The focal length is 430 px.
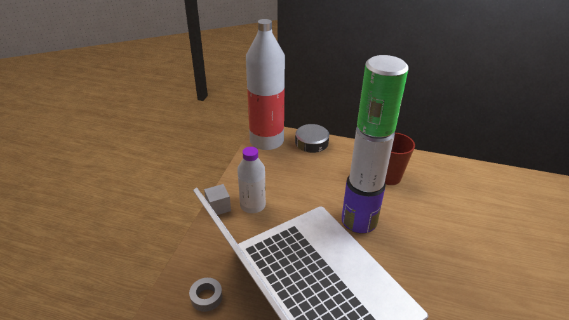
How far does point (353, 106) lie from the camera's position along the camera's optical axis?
1.34 m

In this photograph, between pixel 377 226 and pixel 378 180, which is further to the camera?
pixel 377 226

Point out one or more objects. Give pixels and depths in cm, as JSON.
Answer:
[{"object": "can", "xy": [312, 138], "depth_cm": 105.2}, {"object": "laptop", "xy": [319, 272], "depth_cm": 76.9}, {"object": "bottle", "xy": [265, 89], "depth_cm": 96.4}]

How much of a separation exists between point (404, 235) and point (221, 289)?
373 millimetres

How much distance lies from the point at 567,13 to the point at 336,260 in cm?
82.3

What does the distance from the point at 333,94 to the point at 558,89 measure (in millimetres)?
607

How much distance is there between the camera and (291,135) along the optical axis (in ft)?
3.68

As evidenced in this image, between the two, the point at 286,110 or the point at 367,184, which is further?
the point at 286,110

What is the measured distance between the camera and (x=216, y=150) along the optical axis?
221.0 cm

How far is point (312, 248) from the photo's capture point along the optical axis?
2.661 ft

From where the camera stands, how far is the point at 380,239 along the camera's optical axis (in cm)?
84.7

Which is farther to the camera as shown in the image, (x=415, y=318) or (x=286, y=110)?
(x=286, y=110)

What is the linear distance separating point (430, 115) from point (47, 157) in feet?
6.07

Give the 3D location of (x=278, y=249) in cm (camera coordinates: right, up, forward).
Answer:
(-1.1, -17.0, 80.8)

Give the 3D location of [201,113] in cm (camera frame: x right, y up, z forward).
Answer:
(-48.2, 27.1, 248.3)

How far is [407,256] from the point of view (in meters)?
0.82

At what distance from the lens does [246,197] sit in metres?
0.87

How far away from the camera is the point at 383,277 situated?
76.3 cm
